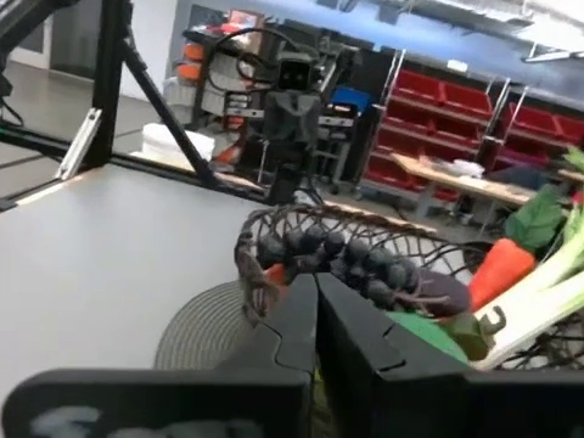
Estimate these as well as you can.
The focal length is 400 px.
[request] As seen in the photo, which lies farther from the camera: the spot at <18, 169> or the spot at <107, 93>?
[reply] The spot at <18, 169>
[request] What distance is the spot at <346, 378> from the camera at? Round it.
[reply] 7 centimeters
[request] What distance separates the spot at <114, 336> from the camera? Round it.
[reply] 33 centimeters
